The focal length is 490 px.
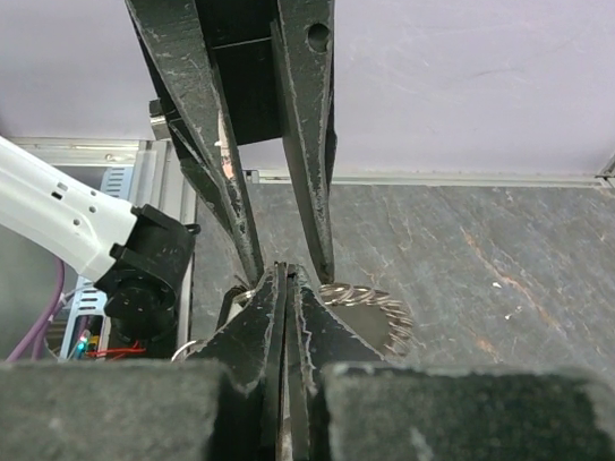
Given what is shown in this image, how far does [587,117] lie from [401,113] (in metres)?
0.31

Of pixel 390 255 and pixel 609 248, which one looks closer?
pixel 390 255

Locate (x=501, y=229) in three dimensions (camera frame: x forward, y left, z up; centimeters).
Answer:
(70.0, -27.4, 0.2)

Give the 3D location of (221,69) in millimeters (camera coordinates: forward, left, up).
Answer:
(173, 31, 58)

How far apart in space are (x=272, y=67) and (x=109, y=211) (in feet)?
0.94

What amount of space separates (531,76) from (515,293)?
322 millimetres

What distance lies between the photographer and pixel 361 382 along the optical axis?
1.32 inches

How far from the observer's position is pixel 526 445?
0.102ft

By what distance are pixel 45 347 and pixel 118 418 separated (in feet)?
1.76

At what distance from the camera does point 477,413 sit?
3.2 centimetres

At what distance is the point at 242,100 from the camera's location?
0.608 feet

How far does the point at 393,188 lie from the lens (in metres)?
0.73

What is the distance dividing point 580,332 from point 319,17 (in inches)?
23.00

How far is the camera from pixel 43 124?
2.253ft

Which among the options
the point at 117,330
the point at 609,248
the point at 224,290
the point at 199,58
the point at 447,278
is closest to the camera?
the point at 199,58

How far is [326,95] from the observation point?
0.522ft

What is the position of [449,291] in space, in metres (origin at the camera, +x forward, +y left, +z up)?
(0.614, -0.175, -0.076)

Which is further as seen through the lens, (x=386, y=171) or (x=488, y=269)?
(x=386, y=171)

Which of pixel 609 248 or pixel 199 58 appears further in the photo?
pixel 609 248

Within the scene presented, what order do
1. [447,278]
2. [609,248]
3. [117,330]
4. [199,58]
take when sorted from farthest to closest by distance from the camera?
[609,248] > [447,278] > [117,330] > [199,58]

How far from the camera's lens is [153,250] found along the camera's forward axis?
42.3 cm

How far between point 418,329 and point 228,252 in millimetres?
246

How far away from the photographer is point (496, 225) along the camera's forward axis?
0.70m
